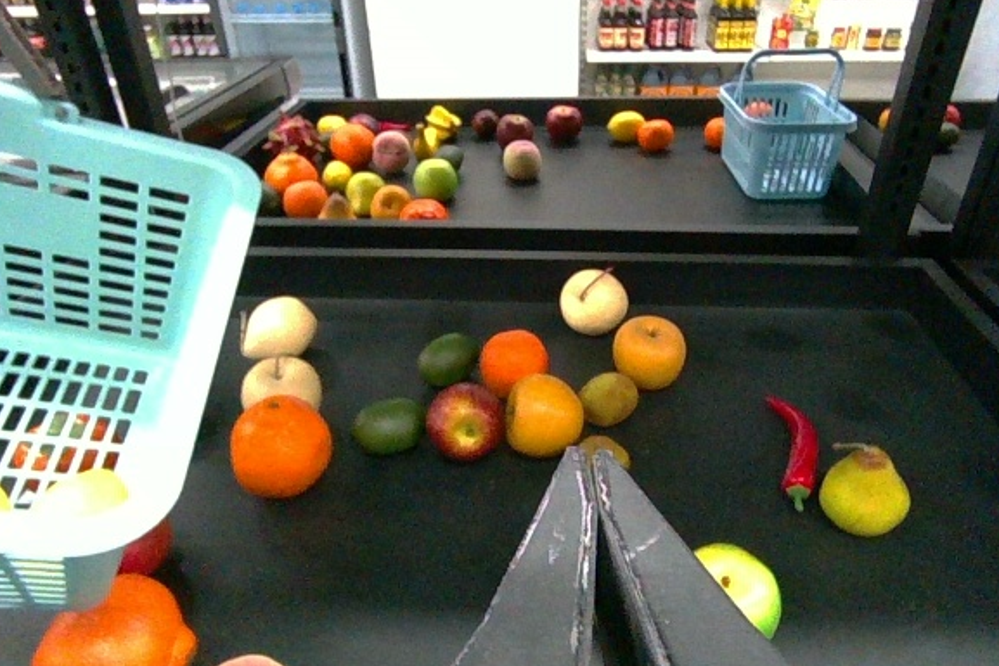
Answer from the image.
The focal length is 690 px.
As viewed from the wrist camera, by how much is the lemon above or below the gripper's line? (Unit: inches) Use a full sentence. In the gripper's frame, the lemon sits relative to its pointing line, up or down, at 9 inches down.
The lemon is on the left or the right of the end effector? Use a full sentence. The lateral correction needed for the lemon is to the left.
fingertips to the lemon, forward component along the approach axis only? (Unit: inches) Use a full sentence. The lemon lies ahead of the gripper tips, along the gripper axis, by 9 inches.
